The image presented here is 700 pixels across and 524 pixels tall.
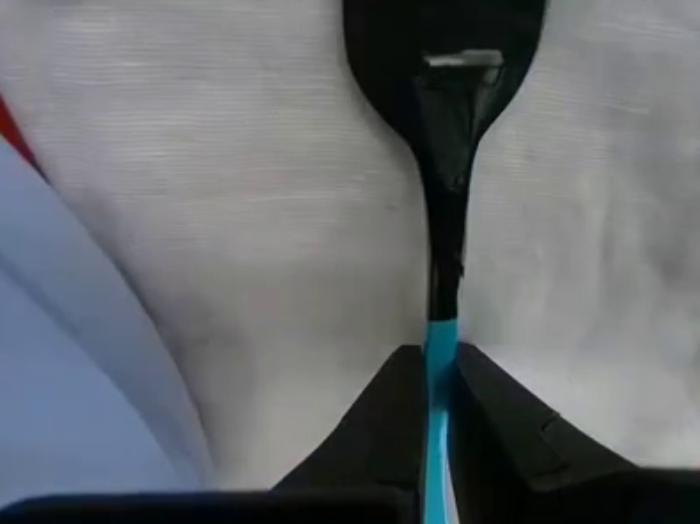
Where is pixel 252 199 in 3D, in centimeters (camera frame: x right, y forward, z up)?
(-1.5, 8.9, 1.0)

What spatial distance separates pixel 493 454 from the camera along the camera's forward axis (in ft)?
0.22

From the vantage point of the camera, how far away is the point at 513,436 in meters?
0.07

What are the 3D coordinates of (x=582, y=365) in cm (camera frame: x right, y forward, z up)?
(4.5, 10.9, -2.0)

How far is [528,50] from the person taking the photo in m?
0.07

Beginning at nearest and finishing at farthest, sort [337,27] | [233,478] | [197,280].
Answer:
1. [337,27]
2. [197,280]
3. [233,478]

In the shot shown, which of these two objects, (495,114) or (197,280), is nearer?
(495,114)

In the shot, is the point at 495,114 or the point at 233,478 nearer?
the point at 495,114

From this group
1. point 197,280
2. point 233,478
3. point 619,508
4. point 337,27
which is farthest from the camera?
point 233,478

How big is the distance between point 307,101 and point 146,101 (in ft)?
0.07

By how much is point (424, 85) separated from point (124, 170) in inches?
1.76

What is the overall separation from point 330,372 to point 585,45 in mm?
75

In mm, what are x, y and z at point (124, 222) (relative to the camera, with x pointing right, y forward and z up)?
(-35, 90, 6)

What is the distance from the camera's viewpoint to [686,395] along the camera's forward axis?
0.11m

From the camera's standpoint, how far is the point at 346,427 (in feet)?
0.23

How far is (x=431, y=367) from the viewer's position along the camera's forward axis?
9.6cm

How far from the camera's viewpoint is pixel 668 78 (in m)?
0.07

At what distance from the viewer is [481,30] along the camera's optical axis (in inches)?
2.70

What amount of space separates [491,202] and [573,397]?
52 mm

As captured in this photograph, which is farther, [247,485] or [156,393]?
[247,485]

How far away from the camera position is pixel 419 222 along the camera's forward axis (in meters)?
0.09

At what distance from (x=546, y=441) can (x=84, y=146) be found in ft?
0.24

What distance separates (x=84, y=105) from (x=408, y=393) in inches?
2.32
